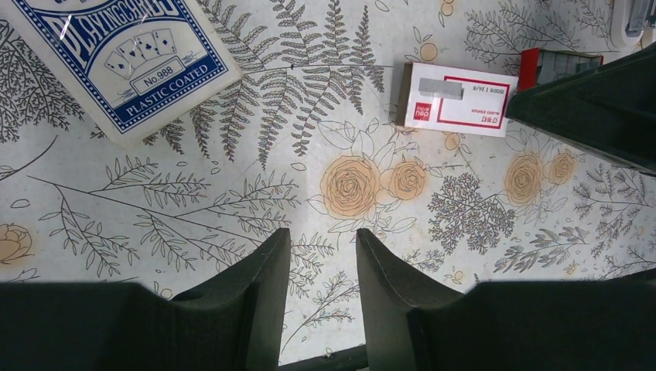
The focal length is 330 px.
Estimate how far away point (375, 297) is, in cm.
9.2
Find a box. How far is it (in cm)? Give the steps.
Pixel: (454, 100)
Opposite edges: (452, 131), (461, 69)
Size in the image = sqrt((461 - 452)**2 + (131 - 69)**2) = 63 px
True size ~ 3.8 cm
Depth = focal length * true size / size in the image = 330 * 3.8 / 63 = 19.9 cm
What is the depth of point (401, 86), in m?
0.20
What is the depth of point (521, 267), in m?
0.27
